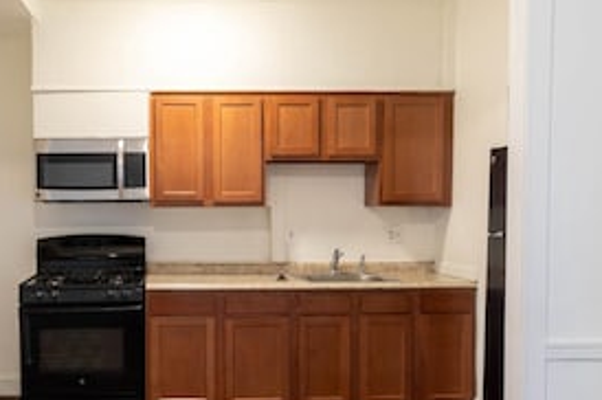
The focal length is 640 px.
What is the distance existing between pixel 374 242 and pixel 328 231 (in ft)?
1.10

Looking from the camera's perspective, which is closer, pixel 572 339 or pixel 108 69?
pixel 572 339

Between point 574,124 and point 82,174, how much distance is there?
2.75 metres

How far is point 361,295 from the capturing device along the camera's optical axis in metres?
3.96

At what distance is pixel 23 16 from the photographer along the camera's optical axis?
377cm

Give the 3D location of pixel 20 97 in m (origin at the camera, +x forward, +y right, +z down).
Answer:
(4.20, -1.96, -0.71)

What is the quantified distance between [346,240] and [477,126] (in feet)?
3.68

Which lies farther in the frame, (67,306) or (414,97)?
(414,97)

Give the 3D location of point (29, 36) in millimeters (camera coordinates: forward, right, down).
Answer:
(4195, -1885, -1135)

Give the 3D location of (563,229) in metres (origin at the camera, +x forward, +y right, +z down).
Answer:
(2.58, 0.94, 0.12)

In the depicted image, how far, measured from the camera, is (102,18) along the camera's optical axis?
13.2 feet

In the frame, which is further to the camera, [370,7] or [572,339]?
[370,7]

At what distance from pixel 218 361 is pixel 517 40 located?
237cm

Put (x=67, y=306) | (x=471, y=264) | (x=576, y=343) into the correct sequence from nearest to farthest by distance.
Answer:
(x=576, y=343), (x=67, y=306), (x=471, y=264)

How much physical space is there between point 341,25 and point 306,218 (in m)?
1.32

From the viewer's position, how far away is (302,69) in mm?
4331

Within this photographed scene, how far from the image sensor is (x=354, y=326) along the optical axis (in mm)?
3965

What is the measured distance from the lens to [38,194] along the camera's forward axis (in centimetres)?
389

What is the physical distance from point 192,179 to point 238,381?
51.5 inches

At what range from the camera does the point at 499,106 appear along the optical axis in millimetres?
3972

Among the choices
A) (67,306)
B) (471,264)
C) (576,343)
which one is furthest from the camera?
(471,264)

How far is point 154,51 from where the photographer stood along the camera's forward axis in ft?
13.4

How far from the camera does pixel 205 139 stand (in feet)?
13.5
